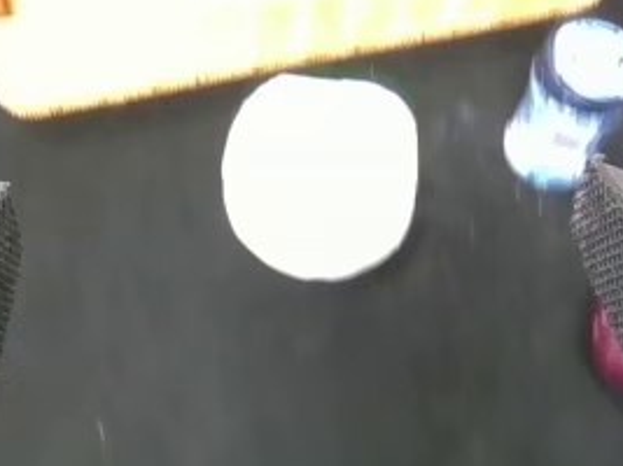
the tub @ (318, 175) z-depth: 0.403 m
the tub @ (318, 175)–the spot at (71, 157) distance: 0.147 m
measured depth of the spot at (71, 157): 0.430 m
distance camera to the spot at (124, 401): 0.353 m
